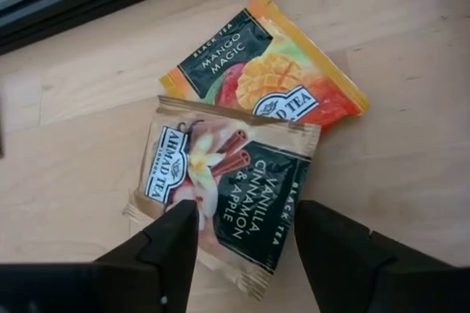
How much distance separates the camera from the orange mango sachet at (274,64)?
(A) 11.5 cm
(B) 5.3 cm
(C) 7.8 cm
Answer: A
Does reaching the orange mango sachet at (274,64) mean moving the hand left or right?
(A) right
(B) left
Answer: A
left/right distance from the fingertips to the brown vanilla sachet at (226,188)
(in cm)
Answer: 0.8 cm to the left
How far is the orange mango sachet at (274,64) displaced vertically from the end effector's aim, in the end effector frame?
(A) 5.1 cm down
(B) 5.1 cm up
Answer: B
